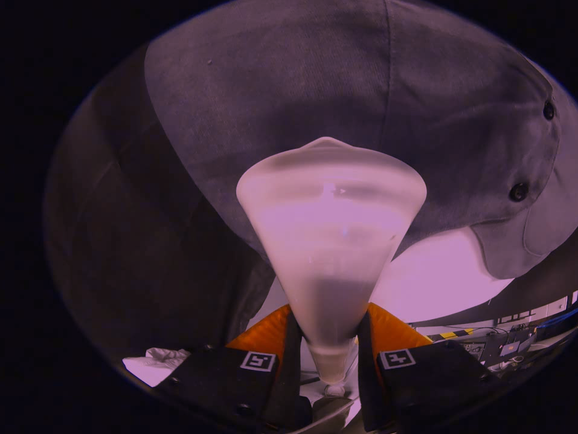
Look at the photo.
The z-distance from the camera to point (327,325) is 10 cm.
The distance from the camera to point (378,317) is 10 cm.
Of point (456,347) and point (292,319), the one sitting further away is point (292,319).
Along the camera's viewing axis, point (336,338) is 10 cm out.
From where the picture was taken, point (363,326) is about 9 cm away.
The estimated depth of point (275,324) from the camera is 10 cm.
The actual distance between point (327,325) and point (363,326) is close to 2 cm.
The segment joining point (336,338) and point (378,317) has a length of 3 cm.
